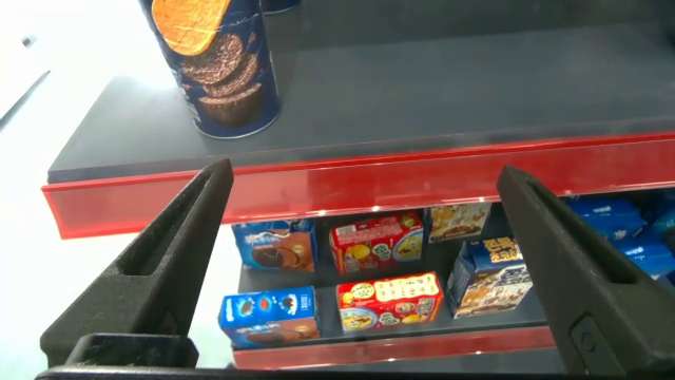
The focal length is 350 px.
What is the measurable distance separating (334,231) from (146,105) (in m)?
0.338

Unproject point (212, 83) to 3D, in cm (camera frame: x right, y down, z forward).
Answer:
(-7.2, -6.5, 19.9)

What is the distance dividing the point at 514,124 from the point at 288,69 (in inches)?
7.00

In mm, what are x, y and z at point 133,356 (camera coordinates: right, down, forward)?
(-38, 30, 65)

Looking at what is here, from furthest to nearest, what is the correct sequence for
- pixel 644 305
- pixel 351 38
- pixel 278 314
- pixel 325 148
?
pixel 278 314
pixel 351 38
pixel 325 148
pixel 644 305

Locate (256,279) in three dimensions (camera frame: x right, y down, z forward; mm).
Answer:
(-136, 140, 588)

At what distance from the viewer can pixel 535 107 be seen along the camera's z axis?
236 mm

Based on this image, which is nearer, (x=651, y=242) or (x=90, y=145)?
(x=90, y=145)

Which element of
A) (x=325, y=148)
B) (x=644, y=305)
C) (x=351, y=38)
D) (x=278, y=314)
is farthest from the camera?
(x=278, y=314)

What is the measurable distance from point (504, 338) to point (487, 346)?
0.098 ft

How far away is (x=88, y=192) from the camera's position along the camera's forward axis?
0.216 meters

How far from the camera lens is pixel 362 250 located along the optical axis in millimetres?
553

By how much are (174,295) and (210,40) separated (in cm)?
14.7

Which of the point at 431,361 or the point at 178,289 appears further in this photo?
the point at 431,361

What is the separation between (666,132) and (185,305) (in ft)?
0.934

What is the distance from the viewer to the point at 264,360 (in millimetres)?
529

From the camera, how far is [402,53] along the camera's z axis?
293 mm

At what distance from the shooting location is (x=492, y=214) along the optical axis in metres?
0.622

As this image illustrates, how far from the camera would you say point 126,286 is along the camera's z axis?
0.075m

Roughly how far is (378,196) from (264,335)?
1.149 feet

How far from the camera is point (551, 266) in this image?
94 mm

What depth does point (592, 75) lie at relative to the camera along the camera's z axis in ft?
0.845

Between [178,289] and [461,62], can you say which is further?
[461,62]
